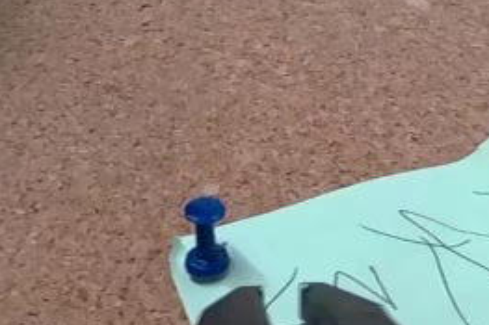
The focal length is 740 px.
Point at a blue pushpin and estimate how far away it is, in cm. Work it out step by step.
Location: (203, 238)
Edges: (207, 195), (207, 283)
Apparent size = 283 - 195 = 88 px
Actual size ≈ 1.5 cm
Depth = focal length × actual size / apparent size = 740 × 1.5 / 88 = 12.6 cm
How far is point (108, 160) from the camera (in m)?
0.151
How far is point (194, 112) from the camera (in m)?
0.162
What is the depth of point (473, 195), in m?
0.137
